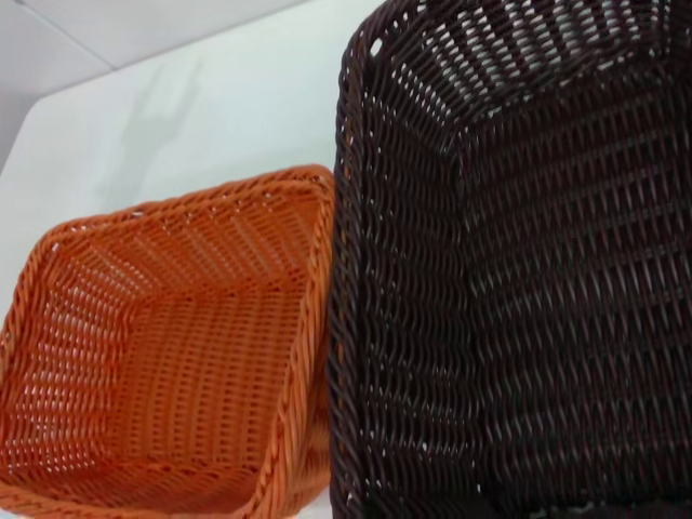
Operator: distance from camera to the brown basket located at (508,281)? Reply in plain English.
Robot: Seen from the camera, the brown basket located at (508,281) lies at a depth of 0.349 m.
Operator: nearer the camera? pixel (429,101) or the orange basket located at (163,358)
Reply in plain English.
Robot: Between pixel (429,101) and the orange basket located at (163,358), the one closer to the camera is pixel (429,101).
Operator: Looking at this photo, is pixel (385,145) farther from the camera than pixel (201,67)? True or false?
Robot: False
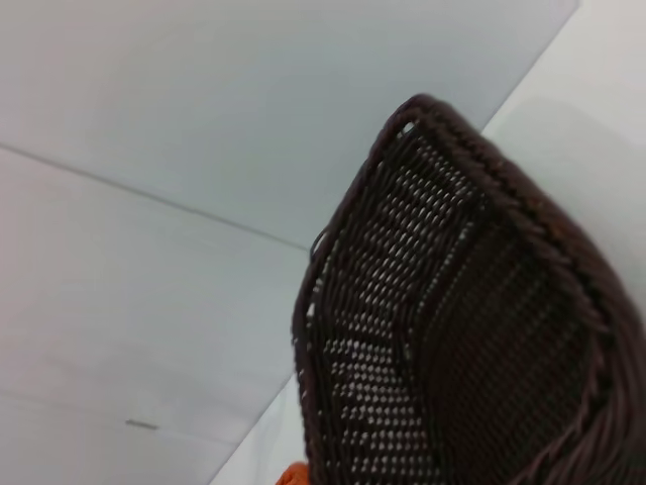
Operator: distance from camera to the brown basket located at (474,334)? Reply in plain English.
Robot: Seen from the camera, the brown basket located at (474,334) lies at a depth of 0.389 m.
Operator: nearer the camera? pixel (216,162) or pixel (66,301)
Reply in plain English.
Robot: Between pixel (216,162) and pixel (66,301), the one closer to the camera is pixel (216,162).
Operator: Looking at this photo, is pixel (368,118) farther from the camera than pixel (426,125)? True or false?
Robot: True
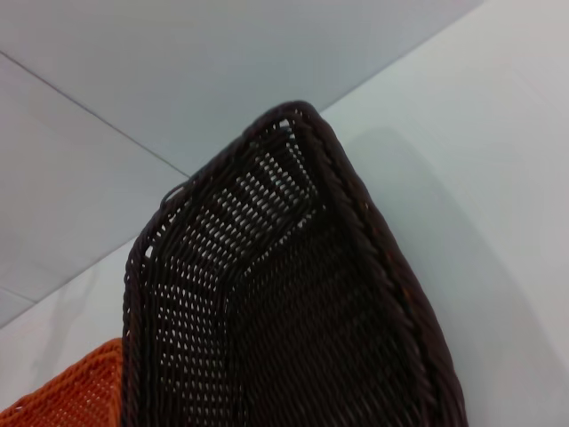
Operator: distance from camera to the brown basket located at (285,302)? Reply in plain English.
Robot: Seen from the camera, the brown basket located at (285,302) lies at a depth of 0.414 m.
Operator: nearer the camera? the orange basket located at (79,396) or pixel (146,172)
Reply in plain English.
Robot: Between the orange basket located at (79,396) and pixel (146,172), the one closer to the camera is the orange basket located at (79,396).
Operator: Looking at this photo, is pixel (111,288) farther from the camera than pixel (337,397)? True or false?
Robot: True
